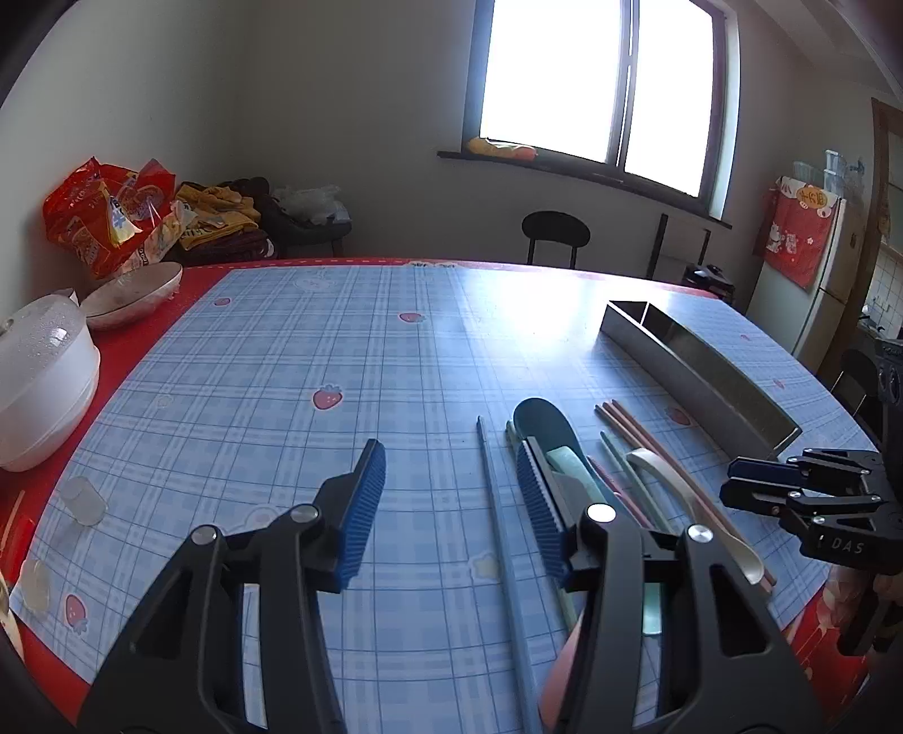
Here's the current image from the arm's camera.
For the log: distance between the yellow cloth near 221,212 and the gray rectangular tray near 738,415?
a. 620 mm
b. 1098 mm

b. 1098 mm

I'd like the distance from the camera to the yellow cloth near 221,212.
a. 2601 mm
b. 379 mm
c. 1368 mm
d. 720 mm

d. 720 mm

